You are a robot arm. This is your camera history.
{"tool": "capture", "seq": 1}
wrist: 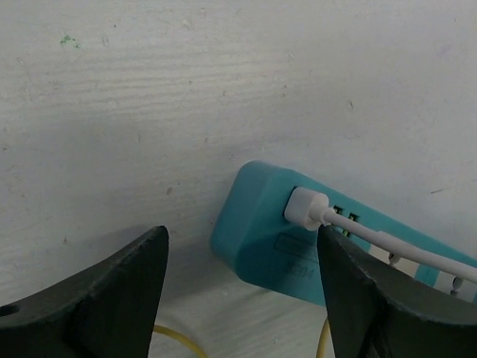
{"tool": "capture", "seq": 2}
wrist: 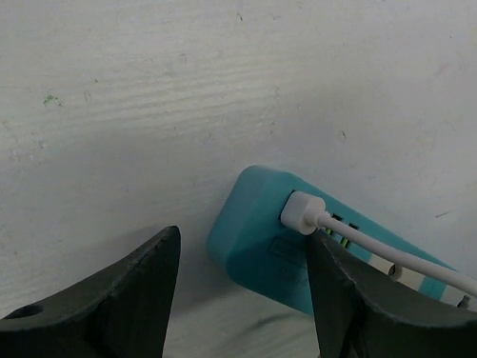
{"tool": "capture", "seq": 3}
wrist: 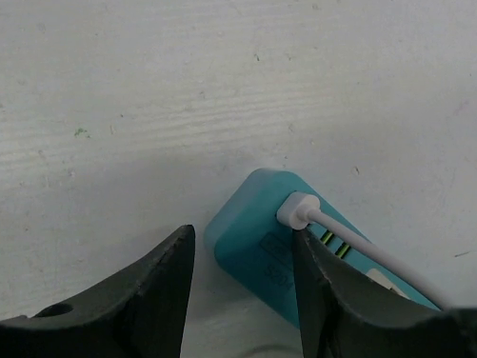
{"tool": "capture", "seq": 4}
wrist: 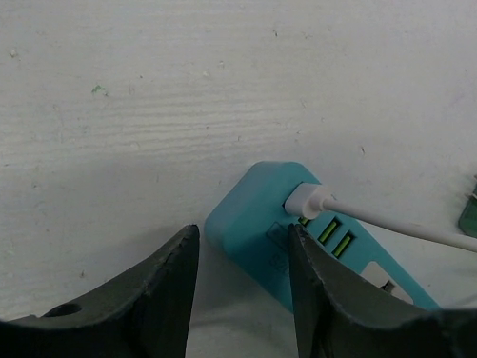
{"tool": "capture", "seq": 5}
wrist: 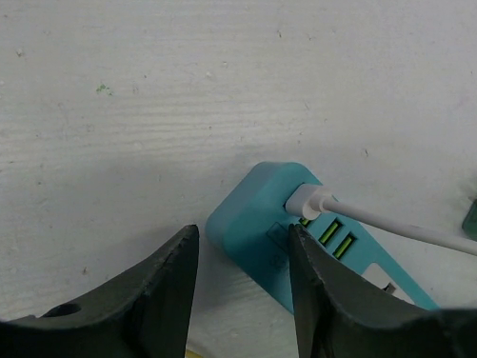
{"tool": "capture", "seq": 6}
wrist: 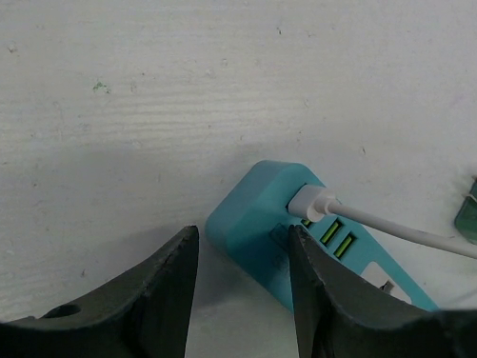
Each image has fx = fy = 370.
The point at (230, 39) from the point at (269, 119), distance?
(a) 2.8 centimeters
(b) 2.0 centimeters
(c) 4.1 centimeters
c
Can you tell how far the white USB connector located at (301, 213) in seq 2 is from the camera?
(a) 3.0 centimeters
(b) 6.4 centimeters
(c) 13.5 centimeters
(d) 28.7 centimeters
c
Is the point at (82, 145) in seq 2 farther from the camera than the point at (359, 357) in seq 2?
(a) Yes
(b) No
a
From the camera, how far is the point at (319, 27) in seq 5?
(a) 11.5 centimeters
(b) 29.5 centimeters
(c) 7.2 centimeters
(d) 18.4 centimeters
d
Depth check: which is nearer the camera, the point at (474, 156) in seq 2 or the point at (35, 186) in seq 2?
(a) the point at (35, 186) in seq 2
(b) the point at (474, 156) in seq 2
a
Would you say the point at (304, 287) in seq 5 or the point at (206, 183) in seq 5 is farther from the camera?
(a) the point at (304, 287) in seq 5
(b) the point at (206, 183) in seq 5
b
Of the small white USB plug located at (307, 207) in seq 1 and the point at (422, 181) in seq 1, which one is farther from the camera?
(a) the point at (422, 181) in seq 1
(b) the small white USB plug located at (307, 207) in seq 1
a
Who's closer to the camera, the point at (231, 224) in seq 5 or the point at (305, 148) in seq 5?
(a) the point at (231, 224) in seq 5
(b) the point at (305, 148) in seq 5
a
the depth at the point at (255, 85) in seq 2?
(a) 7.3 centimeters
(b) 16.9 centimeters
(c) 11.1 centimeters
b
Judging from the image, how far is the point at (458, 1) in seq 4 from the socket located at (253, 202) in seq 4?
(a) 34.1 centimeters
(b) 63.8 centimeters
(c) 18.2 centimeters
c
